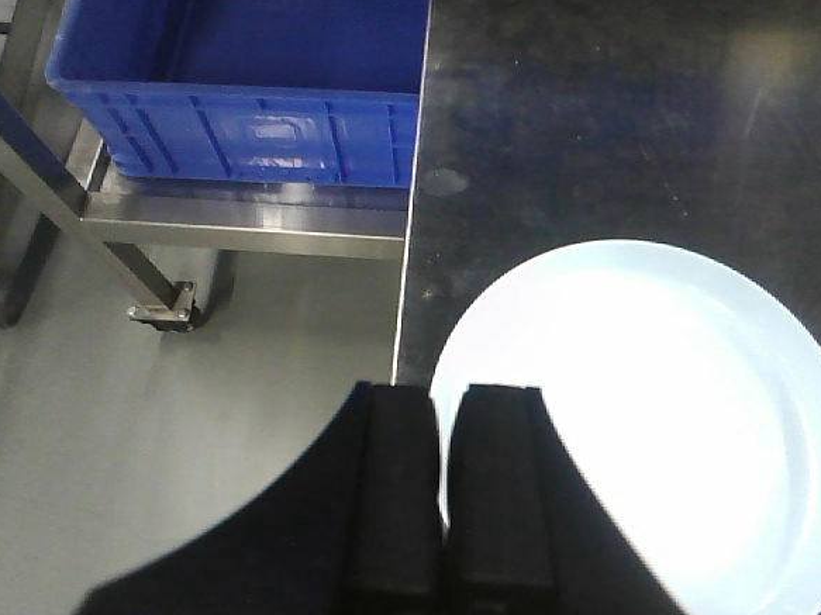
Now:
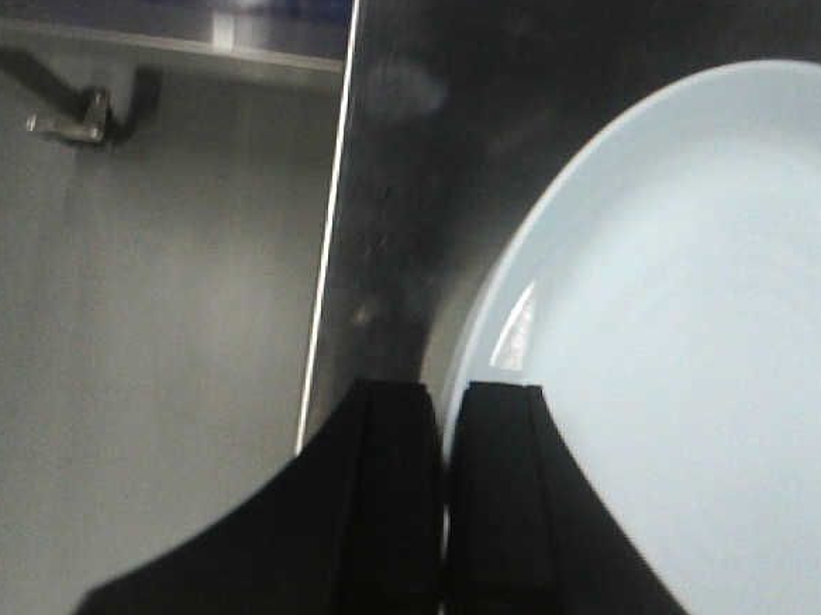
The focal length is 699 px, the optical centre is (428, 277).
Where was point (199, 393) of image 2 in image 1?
hidden
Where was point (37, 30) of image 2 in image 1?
[165, 223]
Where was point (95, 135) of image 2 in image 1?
[182, 318]
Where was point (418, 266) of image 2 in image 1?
[458, 268]
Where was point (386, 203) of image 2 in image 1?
[438, 236]
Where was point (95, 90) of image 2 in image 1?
[185, 282]
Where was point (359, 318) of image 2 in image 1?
[426, 295]
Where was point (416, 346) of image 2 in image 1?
[459, 310]
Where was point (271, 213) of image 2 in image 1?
[324, 379]
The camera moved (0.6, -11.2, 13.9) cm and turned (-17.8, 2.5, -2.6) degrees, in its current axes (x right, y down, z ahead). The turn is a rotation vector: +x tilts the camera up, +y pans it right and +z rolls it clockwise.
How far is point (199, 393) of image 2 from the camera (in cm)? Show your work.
In image 1: hidden, so can't triangulate
Estimated depth ≈ 100.8 cm
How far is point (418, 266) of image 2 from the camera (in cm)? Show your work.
In image 1: (458, 268)
Lens distortion: small
Without the rotation = (458, 268) rotated by (17.8, -2.5, 2.6) degrees = (434, 44)
Disparity in y = 44 - 266 = -222 px
Pixels from centre = 44 - 277 = -233 px
Depth = (focal length × move down - pixels from centre × move ahead) / disparity = (699 × (-11.2) - (-233) × 13.9) / (-222) = (-7828.8 - (-3238.7)) / (-222) = -4590.1 / (-222) = 20.7 cm
